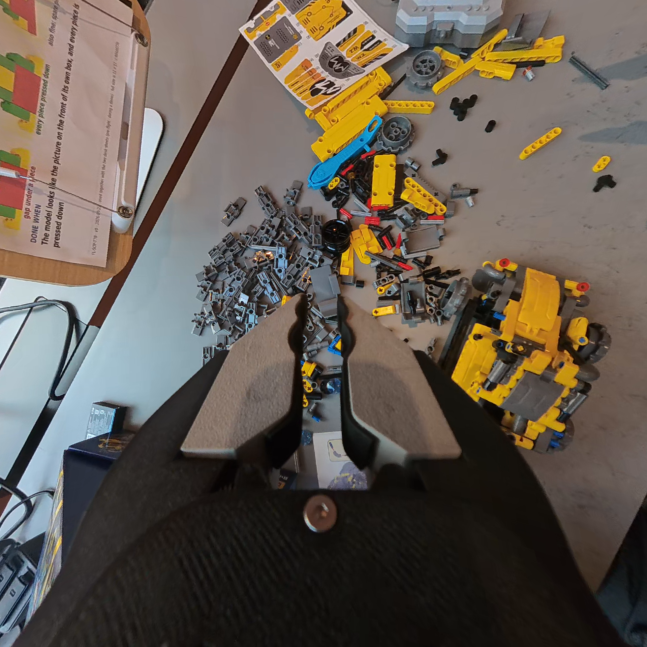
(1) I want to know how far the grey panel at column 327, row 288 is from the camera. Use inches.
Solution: It's 11.6 in away.
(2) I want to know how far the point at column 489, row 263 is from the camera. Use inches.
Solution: It's 10.2 in away.
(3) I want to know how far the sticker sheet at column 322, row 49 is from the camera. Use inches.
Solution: It's 12.9 in away.
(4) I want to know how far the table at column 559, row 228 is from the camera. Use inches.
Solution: It's 10.5 in away.
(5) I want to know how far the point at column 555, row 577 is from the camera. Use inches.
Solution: It's 1.8 in away.
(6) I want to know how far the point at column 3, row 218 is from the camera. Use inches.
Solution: It's 8.5 in away.
